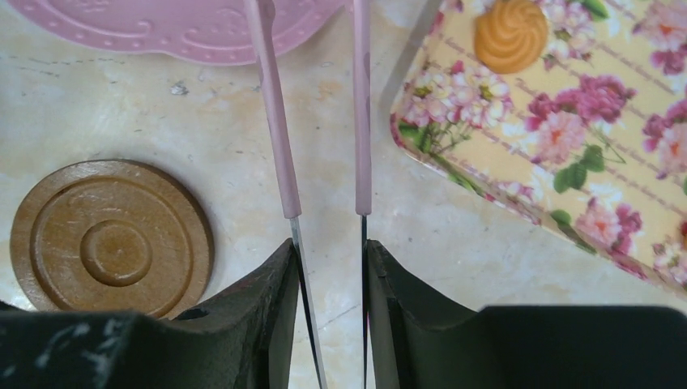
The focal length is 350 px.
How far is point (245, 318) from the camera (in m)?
0.07
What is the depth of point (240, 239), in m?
0.21
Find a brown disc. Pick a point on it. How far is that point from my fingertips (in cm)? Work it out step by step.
Where the fingertips would meet: at (334, 245), depth ≈ 14.9 cm
Brown disc: at (110, 243), depth ≈ 20.3 cm
Ahead = object depth − fingertip depth = 20.3 − 14.9 = 5.4 cm
Right of the fingertips ≈ -13.3 cm
Down from the fingertips ≈ 0.7 cm
Distance = √(ahead² + right² + down²) = √(5.4² + (-13.3)² + 0.7²) = 14.4 cm
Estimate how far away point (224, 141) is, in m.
0.20
